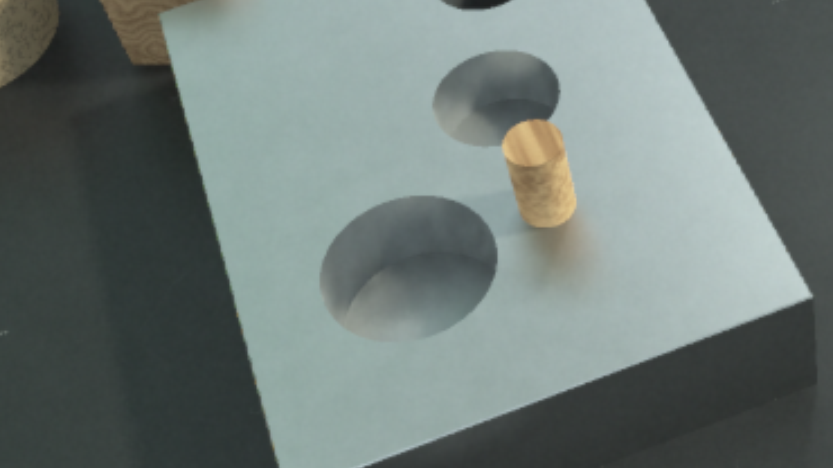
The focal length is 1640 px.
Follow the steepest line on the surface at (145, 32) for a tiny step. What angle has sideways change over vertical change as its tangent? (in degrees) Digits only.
0
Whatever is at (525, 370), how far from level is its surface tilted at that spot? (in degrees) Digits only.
0
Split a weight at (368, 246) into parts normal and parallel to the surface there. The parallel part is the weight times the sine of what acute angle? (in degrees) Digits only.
90
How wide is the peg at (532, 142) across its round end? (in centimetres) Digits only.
1.7
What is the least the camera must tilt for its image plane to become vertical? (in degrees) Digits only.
50
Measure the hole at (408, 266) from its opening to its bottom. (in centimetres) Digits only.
2.8
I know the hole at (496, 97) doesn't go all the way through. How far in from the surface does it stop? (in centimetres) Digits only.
2.3
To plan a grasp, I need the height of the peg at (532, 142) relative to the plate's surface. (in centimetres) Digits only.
2.8
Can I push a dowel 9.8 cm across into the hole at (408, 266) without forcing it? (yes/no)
no
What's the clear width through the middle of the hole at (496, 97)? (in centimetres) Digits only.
4.0
